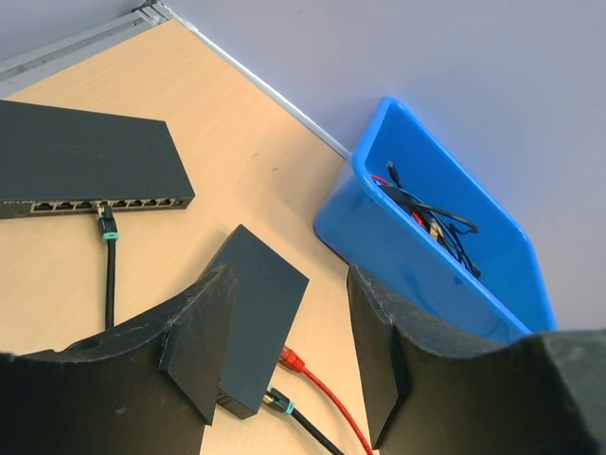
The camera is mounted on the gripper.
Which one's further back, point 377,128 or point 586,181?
I think point 586,181.
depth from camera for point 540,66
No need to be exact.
Around 53 cm.
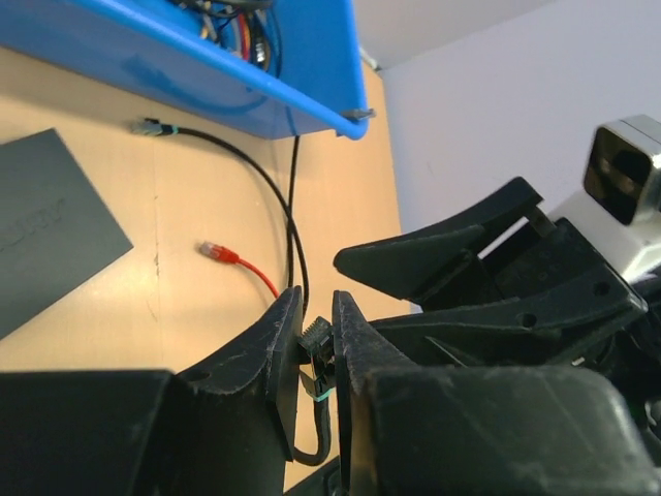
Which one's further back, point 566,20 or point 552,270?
I think point 566,20.
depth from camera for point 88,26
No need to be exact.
Around 24 cm.
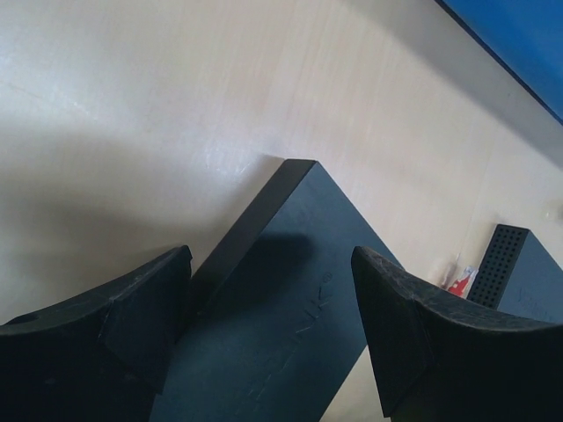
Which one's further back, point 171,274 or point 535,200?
I think point 535,200.
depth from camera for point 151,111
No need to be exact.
Around 13 cm.
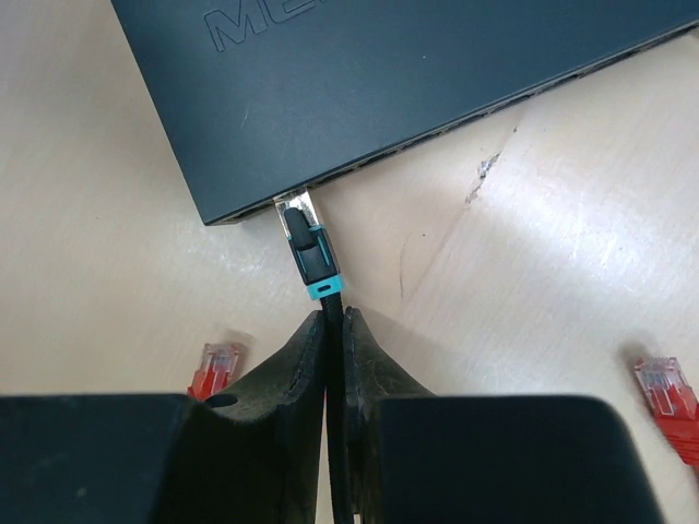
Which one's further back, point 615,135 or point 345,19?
I think point 615,135.
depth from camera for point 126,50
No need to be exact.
Around 15 cm.
